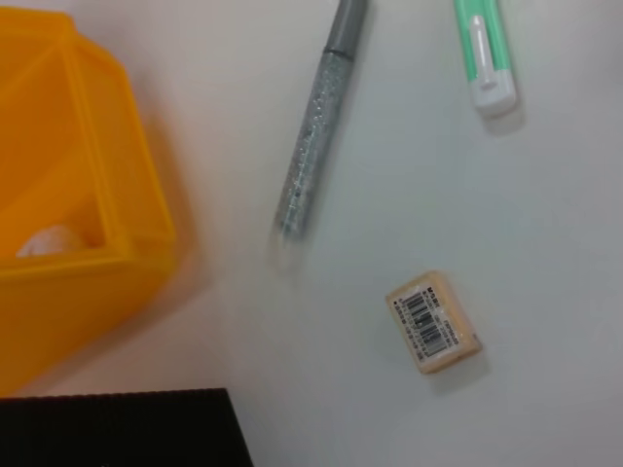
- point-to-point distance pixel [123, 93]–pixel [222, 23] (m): 0.07
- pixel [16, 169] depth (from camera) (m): 0.34
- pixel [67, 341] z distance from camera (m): 0.30
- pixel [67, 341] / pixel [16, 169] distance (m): 0.11
